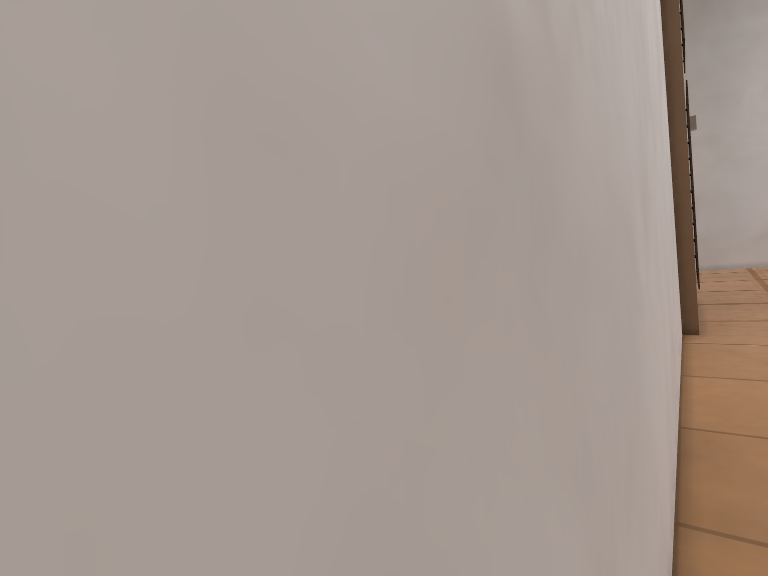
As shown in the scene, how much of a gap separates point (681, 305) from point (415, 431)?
2.125 meters

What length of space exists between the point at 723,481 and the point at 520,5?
1.053 metres

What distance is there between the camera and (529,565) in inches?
5.46

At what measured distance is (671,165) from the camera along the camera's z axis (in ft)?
5.653

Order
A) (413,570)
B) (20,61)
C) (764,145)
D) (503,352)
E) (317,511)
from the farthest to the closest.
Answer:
(764,145), (503,352), (413,570), (317,511), (20,61)

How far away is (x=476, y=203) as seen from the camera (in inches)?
4.68

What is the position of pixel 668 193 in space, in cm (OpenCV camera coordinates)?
(92.2, -30.6, 133.4)

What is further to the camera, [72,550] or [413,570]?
[413,570]

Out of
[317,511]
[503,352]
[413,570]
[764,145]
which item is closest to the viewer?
[317,511]

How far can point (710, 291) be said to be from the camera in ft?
8.450

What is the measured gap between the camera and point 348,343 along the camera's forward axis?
0.072m

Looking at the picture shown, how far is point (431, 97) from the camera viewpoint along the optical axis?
10.1 cm

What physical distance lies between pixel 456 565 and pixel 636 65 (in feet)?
2.324

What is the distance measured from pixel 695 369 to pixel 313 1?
5.750ft

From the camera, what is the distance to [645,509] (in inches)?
16.06

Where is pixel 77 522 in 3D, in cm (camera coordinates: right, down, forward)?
(-3.0, 2.3, 4.0)

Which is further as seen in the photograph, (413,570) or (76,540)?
(413,570)

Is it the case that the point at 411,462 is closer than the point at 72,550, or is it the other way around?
the point at 72,550

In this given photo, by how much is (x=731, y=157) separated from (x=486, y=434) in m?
4.153

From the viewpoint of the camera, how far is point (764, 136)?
302.8 centimetres

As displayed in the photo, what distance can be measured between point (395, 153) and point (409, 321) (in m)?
0.036

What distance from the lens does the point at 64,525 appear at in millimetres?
39

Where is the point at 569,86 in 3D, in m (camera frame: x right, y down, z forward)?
(0.102, -0.111, 0.226)
